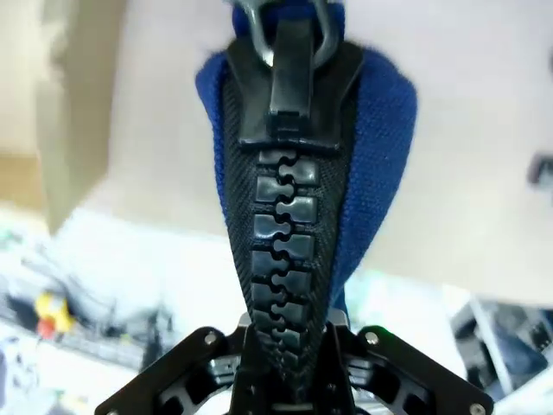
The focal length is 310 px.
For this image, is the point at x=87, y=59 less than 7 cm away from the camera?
No.
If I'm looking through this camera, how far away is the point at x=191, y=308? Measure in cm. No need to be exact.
About 56 cm from the camera.
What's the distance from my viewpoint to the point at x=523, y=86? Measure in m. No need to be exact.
About 0.17 m from the camera.
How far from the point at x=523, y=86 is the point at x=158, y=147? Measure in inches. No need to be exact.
Looks like 11 in.
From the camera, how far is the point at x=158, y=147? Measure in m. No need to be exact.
Looks like 0.22 m.
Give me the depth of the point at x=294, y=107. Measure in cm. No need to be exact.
Around 7 cm.
